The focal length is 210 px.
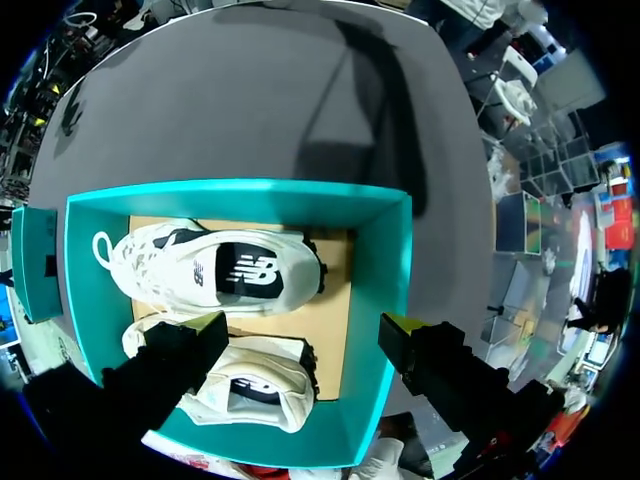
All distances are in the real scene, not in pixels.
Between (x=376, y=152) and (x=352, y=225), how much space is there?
0.124 m

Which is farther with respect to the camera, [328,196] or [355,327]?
[355,327]

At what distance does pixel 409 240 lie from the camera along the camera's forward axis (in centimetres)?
13.5

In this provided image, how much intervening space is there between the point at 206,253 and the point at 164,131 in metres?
0.273

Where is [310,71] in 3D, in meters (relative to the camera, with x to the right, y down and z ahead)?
(-0.004, -0.284, 0.276)

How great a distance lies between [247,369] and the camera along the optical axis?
179 mm

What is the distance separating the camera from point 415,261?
0.279m

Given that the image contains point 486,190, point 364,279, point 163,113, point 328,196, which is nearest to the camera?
point 328,196

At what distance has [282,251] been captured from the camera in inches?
6.23

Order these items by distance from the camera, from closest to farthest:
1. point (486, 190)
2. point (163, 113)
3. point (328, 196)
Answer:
point (328, 196) → point (163, 113) → point (486, 190)

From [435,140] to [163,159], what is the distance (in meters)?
0.449

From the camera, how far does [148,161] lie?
259mm

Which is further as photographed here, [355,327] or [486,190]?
[486,190]

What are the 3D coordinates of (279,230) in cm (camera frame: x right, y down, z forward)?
(-4.2, -1.1, 26.4)

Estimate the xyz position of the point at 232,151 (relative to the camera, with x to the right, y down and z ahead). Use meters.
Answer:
(-0.114, -0.125, 0.268)

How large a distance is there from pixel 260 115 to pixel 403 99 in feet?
0.794

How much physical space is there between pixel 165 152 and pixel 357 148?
30.3cm

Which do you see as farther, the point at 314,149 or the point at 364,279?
the point at 314,149

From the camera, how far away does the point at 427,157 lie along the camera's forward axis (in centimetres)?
28.3

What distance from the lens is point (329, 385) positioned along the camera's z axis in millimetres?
264

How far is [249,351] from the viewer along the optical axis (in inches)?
8.53

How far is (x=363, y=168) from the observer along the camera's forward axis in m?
0.277

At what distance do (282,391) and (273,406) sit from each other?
0.061 meters
